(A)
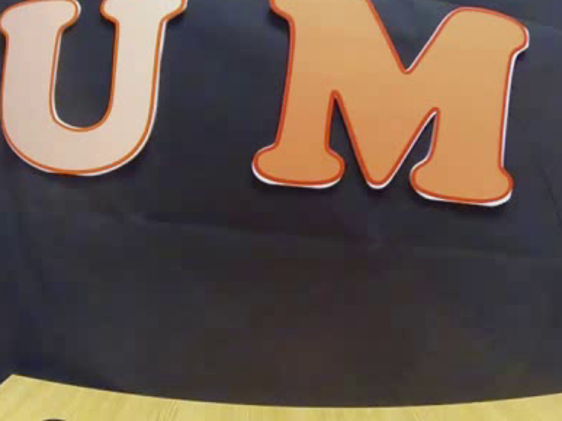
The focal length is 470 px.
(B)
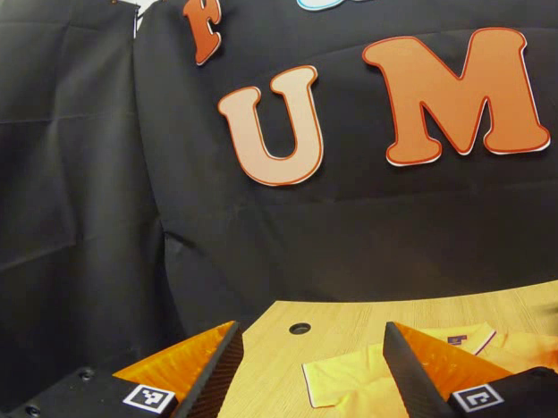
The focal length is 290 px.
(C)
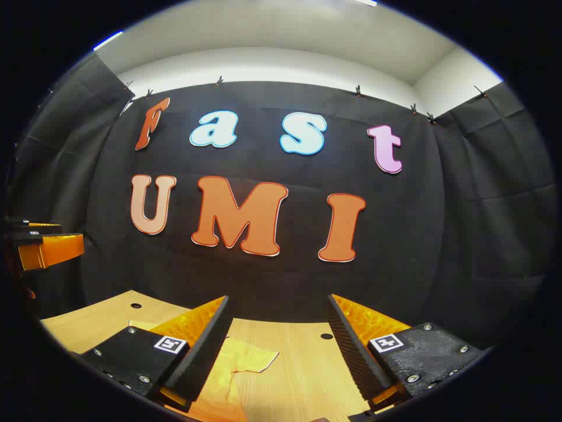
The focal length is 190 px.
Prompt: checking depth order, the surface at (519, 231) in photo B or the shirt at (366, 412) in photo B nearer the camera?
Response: the shirt at (366, 412) in photo B

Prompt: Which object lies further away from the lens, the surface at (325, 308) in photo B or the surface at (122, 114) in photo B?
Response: the surface at (122, 114) in photo B

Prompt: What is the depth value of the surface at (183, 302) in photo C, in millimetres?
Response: 623 mm

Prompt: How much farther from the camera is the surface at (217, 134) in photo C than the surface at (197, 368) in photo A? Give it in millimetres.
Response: 99 mm

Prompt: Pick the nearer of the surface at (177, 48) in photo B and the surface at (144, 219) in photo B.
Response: the surface at (177, 48) in photo B

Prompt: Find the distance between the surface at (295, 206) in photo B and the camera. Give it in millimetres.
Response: 745 mm

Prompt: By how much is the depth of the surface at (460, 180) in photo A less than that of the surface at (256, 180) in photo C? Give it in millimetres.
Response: 108 mm

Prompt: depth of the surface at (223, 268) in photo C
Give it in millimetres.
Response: 645 mm

